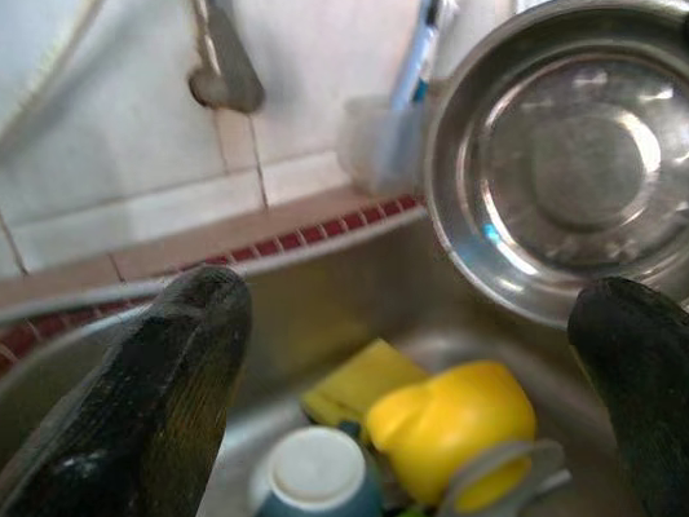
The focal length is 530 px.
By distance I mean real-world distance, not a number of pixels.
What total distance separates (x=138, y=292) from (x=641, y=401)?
1.070 feet

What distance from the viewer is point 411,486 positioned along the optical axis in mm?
323

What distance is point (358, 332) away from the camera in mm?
458

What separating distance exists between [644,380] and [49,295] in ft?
1.19

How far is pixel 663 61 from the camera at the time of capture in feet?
0.62

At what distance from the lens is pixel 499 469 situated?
31.8 centimetres

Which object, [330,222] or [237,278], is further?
[330,222]

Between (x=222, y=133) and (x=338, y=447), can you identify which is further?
(x=222, y=133)

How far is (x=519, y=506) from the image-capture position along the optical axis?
0.34 meters

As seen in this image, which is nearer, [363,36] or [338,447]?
[338,447]

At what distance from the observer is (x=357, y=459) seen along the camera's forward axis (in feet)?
0.98

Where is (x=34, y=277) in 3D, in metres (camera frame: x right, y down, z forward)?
(-0.216, 0.013, 0.376)

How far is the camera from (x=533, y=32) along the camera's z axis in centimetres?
20.2

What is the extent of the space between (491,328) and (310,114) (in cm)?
25.3

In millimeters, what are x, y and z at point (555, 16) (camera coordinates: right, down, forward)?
(81, -94, 196)

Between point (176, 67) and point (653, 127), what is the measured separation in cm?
31.8

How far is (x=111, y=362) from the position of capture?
7.0 centimetres

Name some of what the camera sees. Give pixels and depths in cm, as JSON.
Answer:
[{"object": "yellow cup", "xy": [455, 425], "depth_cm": 31.1}, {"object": "bowl", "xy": [604, 159], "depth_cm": 21.5}, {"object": "teal cup", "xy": [310, 494], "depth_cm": 28.0}]
